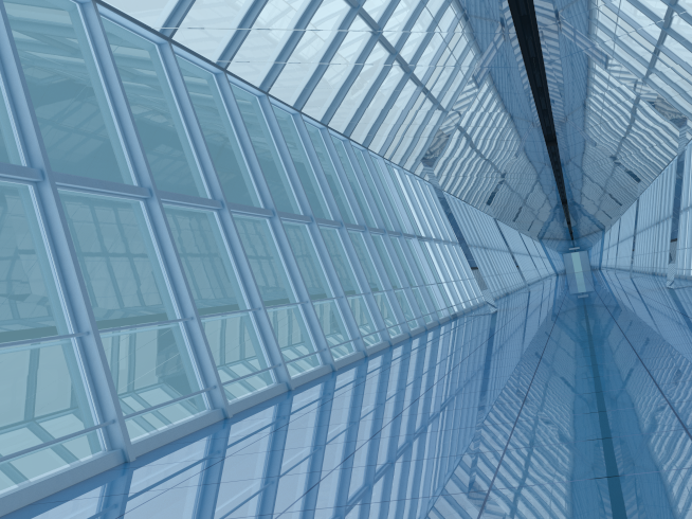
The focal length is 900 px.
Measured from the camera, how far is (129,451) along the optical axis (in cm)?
752

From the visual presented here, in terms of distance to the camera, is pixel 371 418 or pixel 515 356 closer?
pixel 371 418

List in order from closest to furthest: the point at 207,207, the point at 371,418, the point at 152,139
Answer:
the point at 371,418 < the point at 207,207 < the point at 152,139

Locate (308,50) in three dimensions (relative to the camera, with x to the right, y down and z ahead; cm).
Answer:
(-53, -272, 1187)

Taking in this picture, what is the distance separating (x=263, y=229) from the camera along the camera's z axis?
98.0 feet

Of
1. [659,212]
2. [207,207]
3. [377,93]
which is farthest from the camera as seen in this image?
[659,212]

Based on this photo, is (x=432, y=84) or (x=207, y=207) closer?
(x=207, y=207)

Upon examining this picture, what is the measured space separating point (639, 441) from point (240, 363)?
81.6ft

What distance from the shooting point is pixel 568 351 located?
1103cm

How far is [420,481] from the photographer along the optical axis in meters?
5.11

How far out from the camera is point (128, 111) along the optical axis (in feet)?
32.0

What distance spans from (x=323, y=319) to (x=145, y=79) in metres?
15.0

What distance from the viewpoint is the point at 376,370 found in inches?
488

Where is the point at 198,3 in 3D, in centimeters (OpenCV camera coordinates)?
(-168, -277, 979)

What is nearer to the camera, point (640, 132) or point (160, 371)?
point (640, 132)

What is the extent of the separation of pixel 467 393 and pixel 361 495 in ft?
11.9

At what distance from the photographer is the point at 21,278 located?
3933 centimetres

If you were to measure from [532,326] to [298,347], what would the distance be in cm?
1237

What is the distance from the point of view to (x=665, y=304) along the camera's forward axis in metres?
17.5

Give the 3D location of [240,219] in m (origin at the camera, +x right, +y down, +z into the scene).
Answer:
(-3.44, -1.34, 30.57)

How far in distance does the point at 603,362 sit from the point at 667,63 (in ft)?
24.7

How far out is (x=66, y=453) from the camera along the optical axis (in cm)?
3750

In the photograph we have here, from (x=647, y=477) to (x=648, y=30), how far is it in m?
8.91
